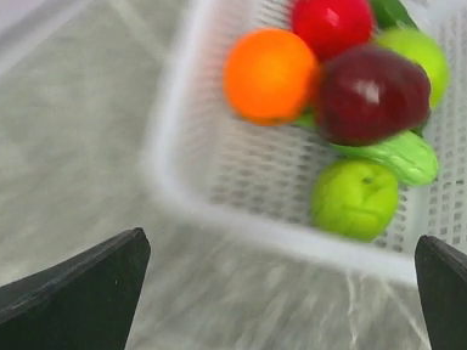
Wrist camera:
- Judging by the image, how wide do you think the dark maroon apple is?
- 80 mm
- the red fruit located at (331, 15) or the dark maroon apple nearer to camera
- the dark maroon apple
- what's the real distance the dark maroon apple located at (371, 99) to the red fruit located at (331, 15)
- 104 mm
